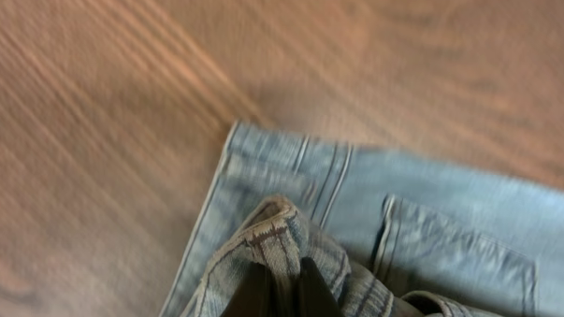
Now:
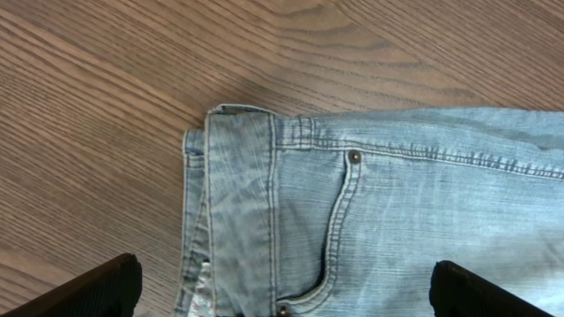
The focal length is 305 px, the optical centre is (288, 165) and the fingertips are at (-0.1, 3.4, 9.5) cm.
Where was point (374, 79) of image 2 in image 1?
[469, 123]
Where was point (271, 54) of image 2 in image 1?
[357, 53]
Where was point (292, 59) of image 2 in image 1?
[379, 67]
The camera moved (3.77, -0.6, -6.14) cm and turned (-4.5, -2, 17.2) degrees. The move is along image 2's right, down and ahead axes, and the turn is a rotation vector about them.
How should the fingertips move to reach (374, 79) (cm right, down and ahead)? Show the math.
In image 1: (469, 123)
Lens distortion: small
With the camera's turn undone = (469, 123) rotated by (4.5, 2, -17.2) degrees = (462, 42)
Disparity in x = 462 - 374 = 88 px
Pixels from centre = 462 - 288 = 174 px
Depth = (focal length × move right - pixels from centre × move ahead) / disparity = (305 × 3.77 - 174 × (-6.14)) / 88 = (1149.85 - (-1068.36)) / 88 = 2218.21 / 88 = 25.2 cm
Right of the camera = (x - centre x) × depth / focal length = (374 - 288) × 25.2 / 305 = 7.1 cm
Down from the camera = (y - centre y) × depth / focal length = (79 - 165) × 25.2 / 305 = -7.1 cm
From the fingertips = (right, down, depth) - fingertips = (7.1, -7.1, 25.2) - (-0.1, 3.4, 9.5) = (7.2, -10.5, 15.7) cm
Is that point where the fingertips would close? no
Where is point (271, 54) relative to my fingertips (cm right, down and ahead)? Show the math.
In image 1: (357, 53)
Lens distortion: small
With the camera's turn undone = (357, 53) rotated by (4.5, 2, -17.2) degrees = (329, 6)
Disparity in x = 329 - 271 = 58 px
Pixels from centre = 329 - 288 = 41 px
Depth = (focal length × move right - pixels from centre × move ahead) / disparity = (305 × 3.77 - 41 × (-6.14)) / 58 = (1149.85 - (-251.74)) / 58 = 1401.59 / 58 = 24.2 cm
Right of the camera = (x - centre x) × depth / focal length = (271 - 288) × 24.2 / 305 = -1.3 cm
Down from the camera = (y - centre y) × depth / focal length = (54 - 165) × 24.2 / 305 = -8.8 cm
From the fingertips = (right, down, depth) - fingertips = (-1.3, -8.8, 24.2) - (-0.1, 3.4, 9.5) = (-1.2, -12.2, 14.7) cm
Is that point where the fingertips would close? no
